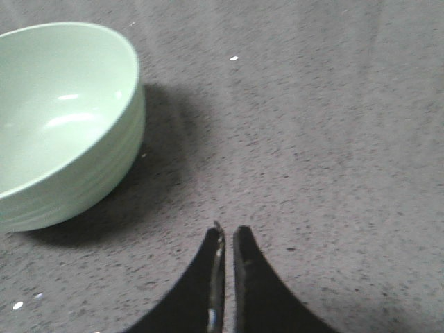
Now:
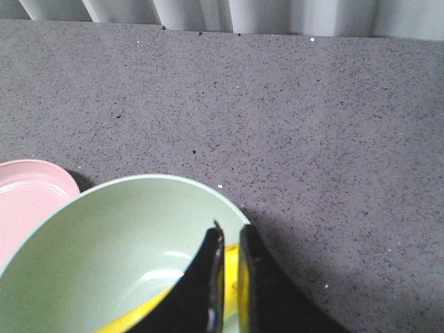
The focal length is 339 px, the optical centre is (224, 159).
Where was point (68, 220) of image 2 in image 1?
out of view
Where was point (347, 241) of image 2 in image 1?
[226, 86]
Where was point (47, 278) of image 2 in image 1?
out of view
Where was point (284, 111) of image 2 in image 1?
[175, 17]
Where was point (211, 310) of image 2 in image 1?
on the gripper
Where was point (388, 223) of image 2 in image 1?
[256, 70]
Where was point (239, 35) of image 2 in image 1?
out of view
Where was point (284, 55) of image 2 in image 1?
out of view
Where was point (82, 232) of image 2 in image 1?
out of view
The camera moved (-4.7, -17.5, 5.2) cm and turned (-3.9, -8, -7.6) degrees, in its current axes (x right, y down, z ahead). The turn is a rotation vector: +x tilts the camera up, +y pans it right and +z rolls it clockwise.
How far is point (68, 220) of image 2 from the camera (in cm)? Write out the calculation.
Same point in image 1: out of view, so can't triangulate
Depth ≈ 27.3 cm
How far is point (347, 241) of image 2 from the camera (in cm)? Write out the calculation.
Same point in image 1: (226, 86)
Lens distortion: small
With the camera's turn undone = (226, 86) rotated by (3.9, 8, 7.6) degrees = (286, 65)
Shift in y = 65 - 241 = -176 px
Pixels from centre = 65 - 159 = -94 px
Depth = (focal length × move down - pixels from centre × move ahead) / shift = (339 × (-17.5) - (-94) × 5.2) / (-176) = (-5932.5 - (-488.8)) / (-176) = -5443.7 / (-176) = 30.9 cm
